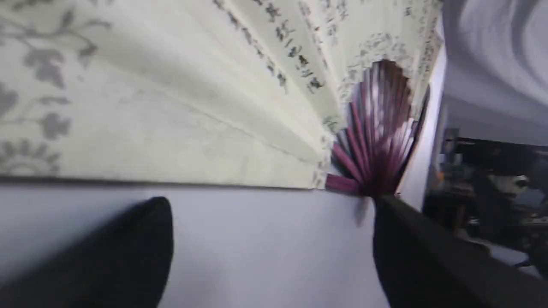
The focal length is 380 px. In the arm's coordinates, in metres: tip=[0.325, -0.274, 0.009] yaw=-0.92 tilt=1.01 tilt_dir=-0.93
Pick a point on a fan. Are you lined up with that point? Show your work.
Fan: pixel (109, 59)
Where the gripper would land if lowered vertically: (192, 196)
Error right in the image: about -0.028 m
Error up in the image: about 0.053 m
Image right, in the arm's axes = (cos(yaw), sin(yaw)) = (cos(-0.92), sin(-0.92)) = (0.606, -0.796)
Image up, in the arm's axes = (-sin(yaw), cos(yaw)) = (0.796, 0.606)
Move = error right * image right + error up * image up = -0.028 * (0.606, -0.796) + 0.053 * (0.796, 0.606) = (0.025, 0.054) m
New position = tip + move = (0.325, -0.274) + (0.025, 0.054) = (0.350, -0.220) m
Distance to move = sqrt(0.025^2 + 0.054^2) = 0.060 m
Lined up (within 0.02 m)? 0.060 >= 0.02, so no
